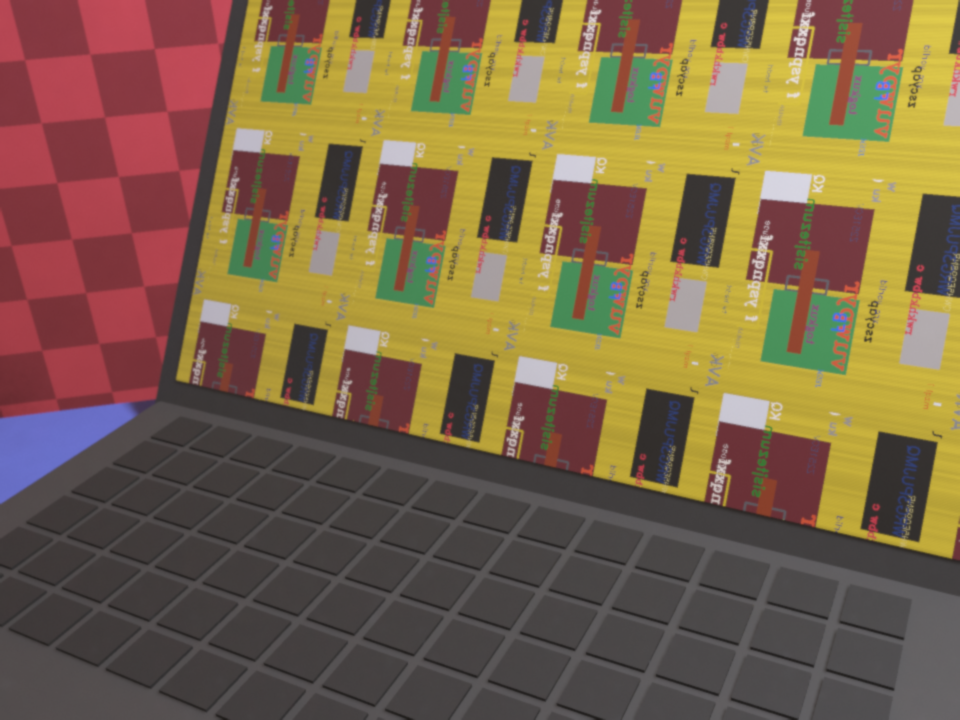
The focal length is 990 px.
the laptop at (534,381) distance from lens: 12.9 inches
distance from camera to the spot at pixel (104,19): 21.8 inches
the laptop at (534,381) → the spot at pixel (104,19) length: 14.9 inches
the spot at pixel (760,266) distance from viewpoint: 11.8 inches
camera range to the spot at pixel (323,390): 14.3 inches
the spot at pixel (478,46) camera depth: 13.7 inches
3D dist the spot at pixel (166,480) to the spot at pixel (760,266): 8.3 inches
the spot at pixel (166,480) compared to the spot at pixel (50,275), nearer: the spot at pixel (166,480)
